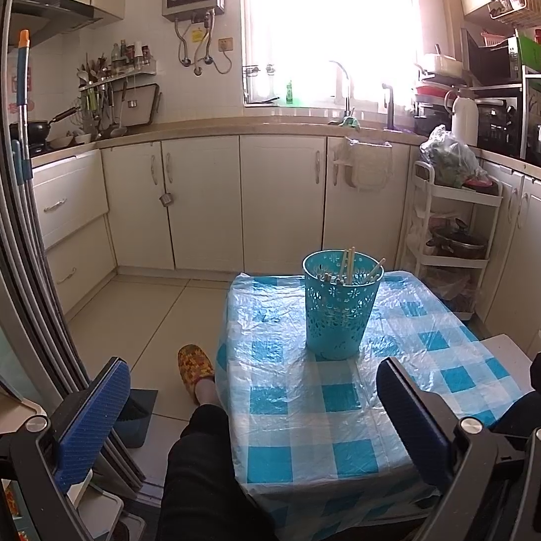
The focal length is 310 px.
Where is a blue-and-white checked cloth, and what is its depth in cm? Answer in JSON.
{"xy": [303, 428], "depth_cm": 38.0}
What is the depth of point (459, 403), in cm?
37.0
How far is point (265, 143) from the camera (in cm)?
120.8
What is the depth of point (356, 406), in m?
0.41
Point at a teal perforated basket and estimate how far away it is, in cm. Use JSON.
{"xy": [339, 305], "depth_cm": 44.1}
